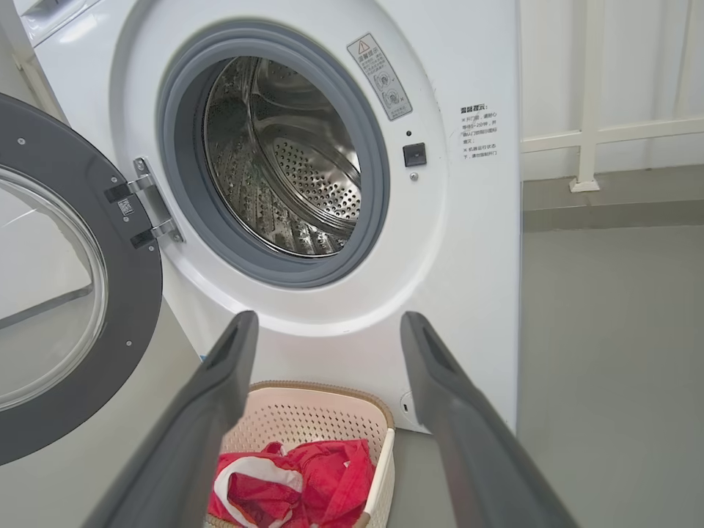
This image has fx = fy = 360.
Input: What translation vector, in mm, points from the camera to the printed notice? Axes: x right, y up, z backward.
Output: (136, 120, -298)
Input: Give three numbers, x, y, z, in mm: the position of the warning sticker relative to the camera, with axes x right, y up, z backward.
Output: (44, 191, -322)
